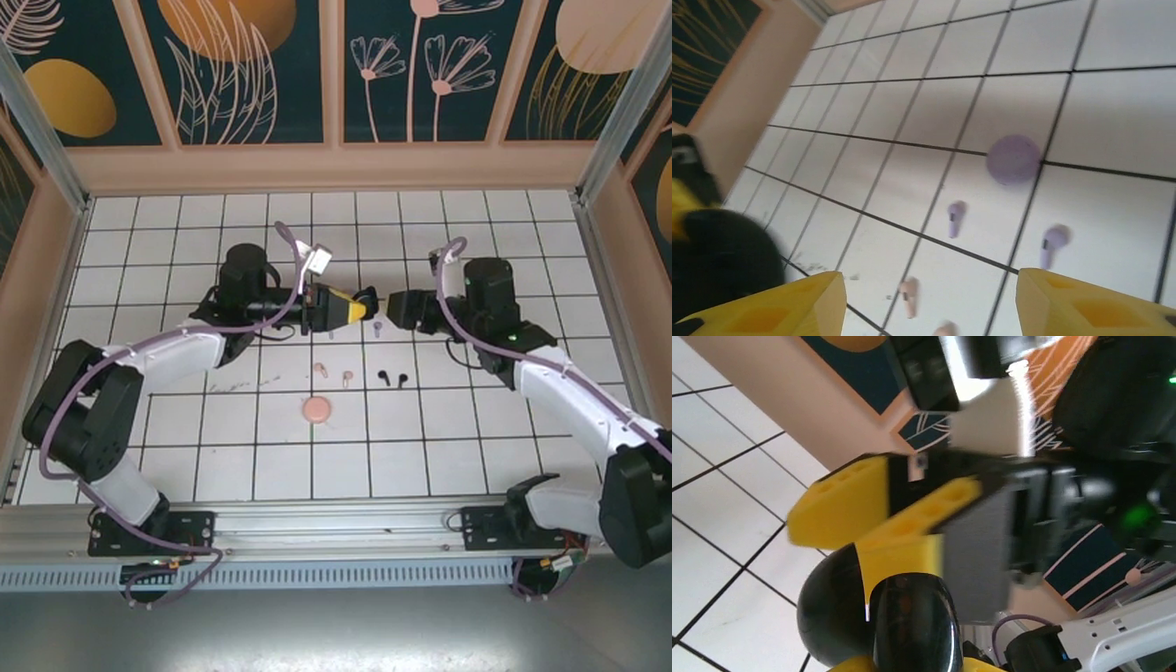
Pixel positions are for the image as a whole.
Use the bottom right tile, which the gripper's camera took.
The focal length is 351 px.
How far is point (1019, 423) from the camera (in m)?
0.156
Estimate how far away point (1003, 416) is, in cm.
15.8
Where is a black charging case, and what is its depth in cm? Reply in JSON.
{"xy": [914, 664], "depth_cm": 6.8}
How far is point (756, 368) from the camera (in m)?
0.591
